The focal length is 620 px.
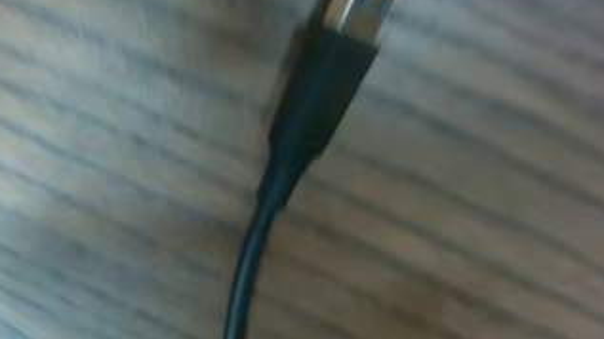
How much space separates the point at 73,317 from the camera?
0.132 m

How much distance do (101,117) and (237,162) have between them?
30mm

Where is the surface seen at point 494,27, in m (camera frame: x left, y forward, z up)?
(-0.037, 0.130, 0.028)

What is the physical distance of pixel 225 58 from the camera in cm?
12.5

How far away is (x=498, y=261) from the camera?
0.459 feet

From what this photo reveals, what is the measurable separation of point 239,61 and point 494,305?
76 millimetres

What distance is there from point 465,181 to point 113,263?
77 mm

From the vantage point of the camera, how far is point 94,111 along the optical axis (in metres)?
0.124

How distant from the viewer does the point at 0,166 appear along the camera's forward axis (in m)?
0.124

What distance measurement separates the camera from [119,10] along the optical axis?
12.1 cm

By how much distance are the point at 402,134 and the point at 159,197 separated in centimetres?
5.2

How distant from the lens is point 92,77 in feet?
0.404

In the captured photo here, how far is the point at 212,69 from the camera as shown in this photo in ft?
0.412

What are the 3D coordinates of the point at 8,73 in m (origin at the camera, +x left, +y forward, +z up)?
(0.061, 0.121, 0.020)

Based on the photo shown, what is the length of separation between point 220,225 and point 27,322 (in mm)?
50

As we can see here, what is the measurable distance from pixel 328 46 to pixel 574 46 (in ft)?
0.158

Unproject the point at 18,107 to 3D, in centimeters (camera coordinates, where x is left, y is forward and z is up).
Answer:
(5.9, 12.2, 1.3)

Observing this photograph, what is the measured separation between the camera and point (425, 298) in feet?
0.458
